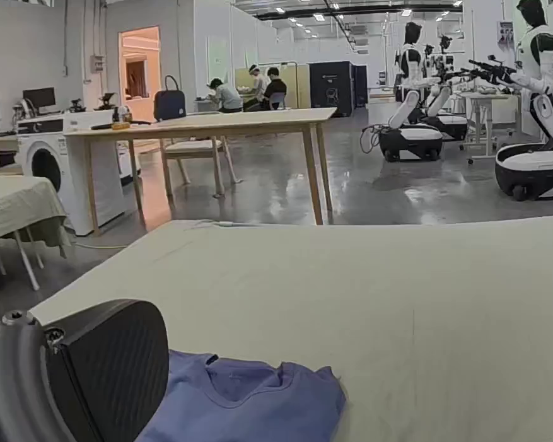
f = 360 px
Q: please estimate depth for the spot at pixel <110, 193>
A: It's roughly 271.4 cm from the lens.
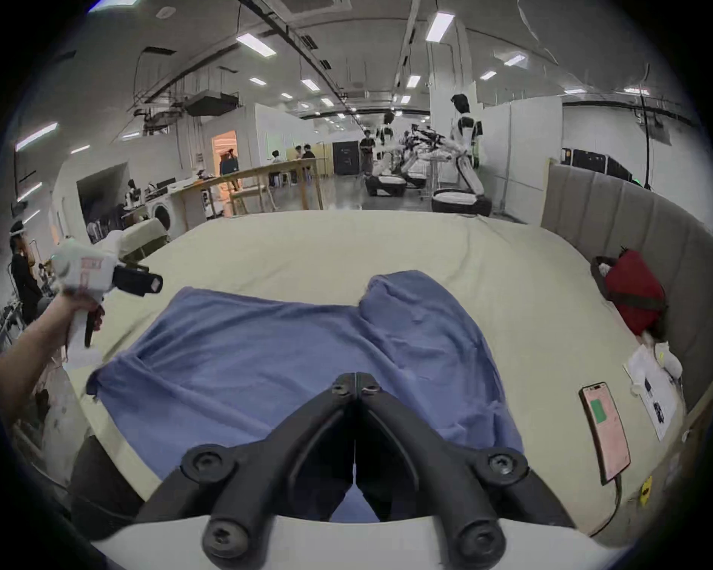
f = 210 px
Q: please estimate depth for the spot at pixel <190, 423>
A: It's roughly 18.0 cm from the lens.
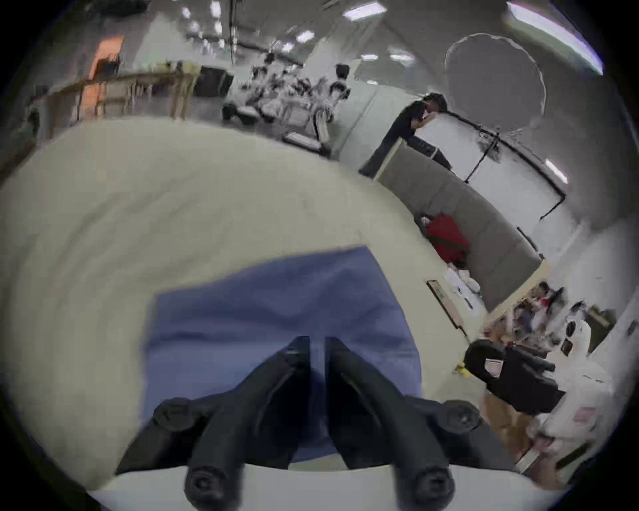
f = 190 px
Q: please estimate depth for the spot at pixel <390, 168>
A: It's roughly 112.6 cm from the lens.
